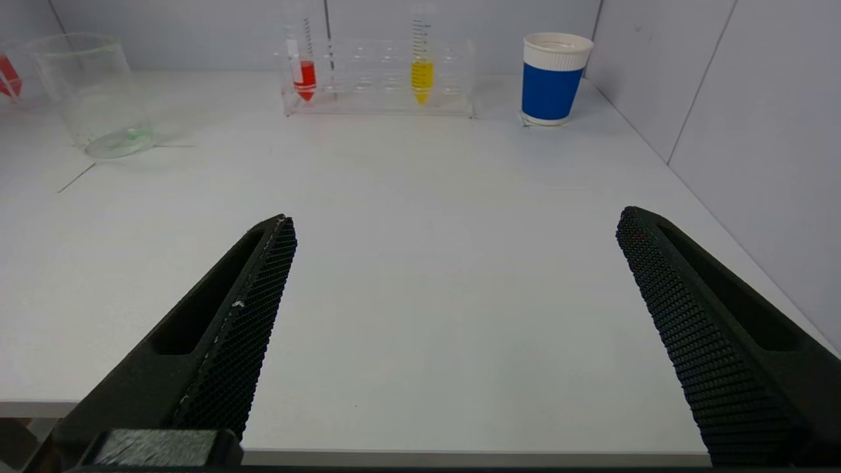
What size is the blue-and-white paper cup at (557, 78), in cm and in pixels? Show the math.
True size ~ 11.0 cm
Endpoints: (555, 125), (559, 33)
Apparent size = sqrt((559 - 555)**2 + (125 - 33)**2) = 92 px
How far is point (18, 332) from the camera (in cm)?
26.8
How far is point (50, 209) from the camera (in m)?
0.37
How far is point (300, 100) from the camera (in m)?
0.54
